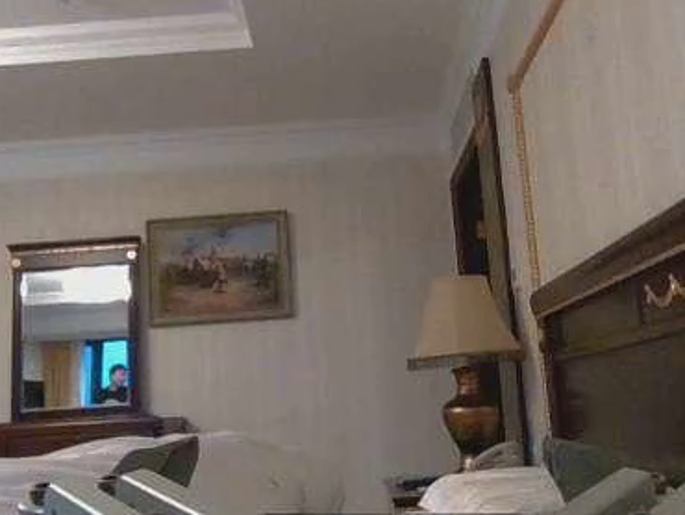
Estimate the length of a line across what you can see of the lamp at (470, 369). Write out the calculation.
True size ~ 54.5 cm
Opposite edges: (430, 291), (500, 425)
Size in the image = sqrt((500 - 430)**2 + (425 - 291)**2) = 151 px
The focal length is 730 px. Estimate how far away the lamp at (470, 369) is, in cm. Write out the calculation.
Distance from the camera = focal length * true size / size in the image = 730 * 54.5 / 151 = 263.5 cm
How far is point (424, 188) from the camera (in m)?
4.046
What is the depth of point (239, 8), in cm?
294.5
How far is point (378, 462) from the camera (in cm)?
379.7
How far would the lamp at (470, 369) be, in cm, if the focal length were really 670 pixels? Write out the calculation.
Distance from the camera = focal length * true size / size in the image = 670 * 54.5 / 151 = 241.8 cm
